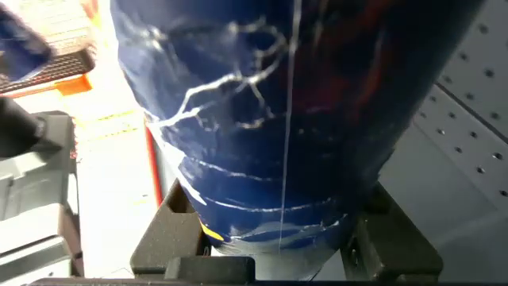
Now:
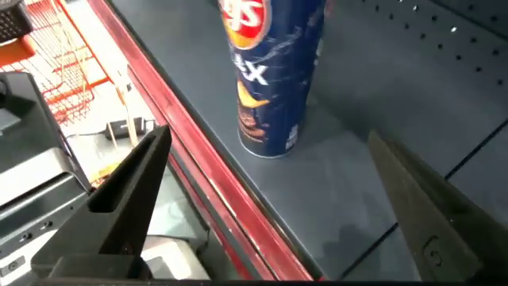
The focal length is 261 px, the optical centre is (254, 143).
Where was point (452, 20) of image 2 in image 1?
out of view
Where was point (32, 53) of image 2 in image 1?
[89, 88]
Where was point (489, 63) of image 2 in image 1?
out of view
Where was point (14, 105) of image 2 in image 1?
[44, 147]
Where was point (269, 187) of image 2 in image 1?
out of view
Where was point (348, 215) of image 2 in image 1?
out of view
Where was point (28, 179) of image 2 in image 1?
[21, 233]
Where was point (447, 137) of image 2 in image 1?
out of view
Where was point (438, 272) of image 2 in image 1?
on the gripper
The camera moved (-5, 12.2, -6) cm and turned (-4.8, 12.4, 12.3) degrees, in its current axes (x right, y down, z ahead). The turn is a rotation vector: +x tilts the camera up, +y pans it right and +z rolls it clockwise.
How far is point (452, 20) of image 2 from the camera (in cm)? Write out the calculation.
In image 1: out of view, so can't triangulate
Depth by eye ≈ 30.6 cm
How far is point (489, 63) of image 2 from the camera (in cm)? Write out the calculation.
In image 1: out of view, so can't triangulate
Depth by eye ≈ 30.1 cm
